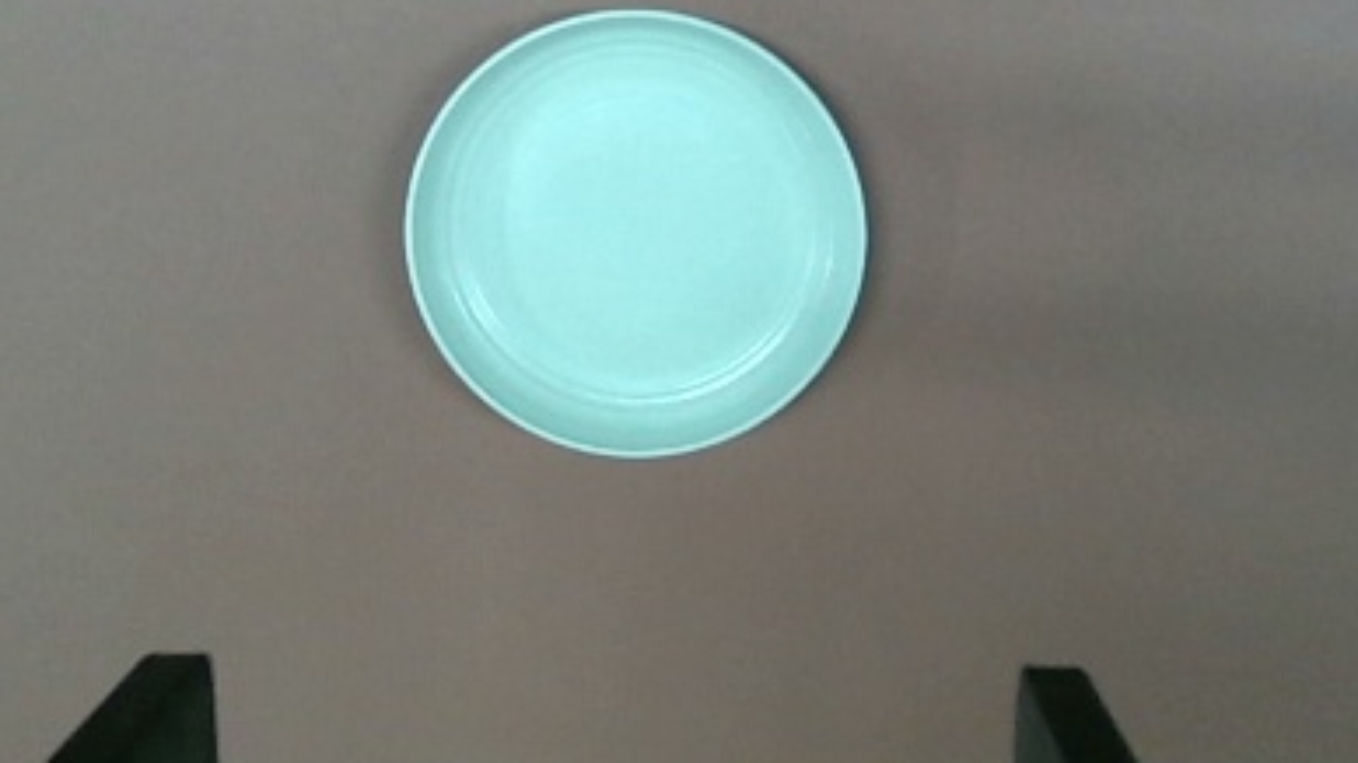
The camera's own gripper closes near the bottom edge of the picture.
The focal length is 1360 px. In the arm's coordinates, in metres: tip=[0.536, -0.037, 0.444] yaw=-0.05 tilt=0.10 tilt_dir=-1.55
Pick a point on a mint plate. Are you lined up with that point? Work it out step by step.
Mint plate: pixel (631, 232)
Where the gripper would land: (672, 171)
Offset right in the picture ≈ -0.020 m
Offset up in the picture ≈ -0.028 m
Picture right, in the arm's axes = (cos(yaw), sin(yaw)) = (cos(-0.05), sin(-0.05)) = (0.999, -0.050)
Picture up, in the arm's axes = (-sin(yaw), cos(yaw)) = (0.050, 0.999)
Move = offset right × picture right + offset up × picture up = -0.020 × (0.999, -0.050) + (-0.028) × (0.050, 0.999) = (-0.021, -0.027) m
Goal = tip + move = (0.536, -0.037) + (-0.021, -0.027) = (0.515, -0.064) m
Length of the move = √((-0.021)² + (-0.027)²) = 0.034 m
Lined up (within 0.02 m)? 0.034 ≥ 0.02, so no
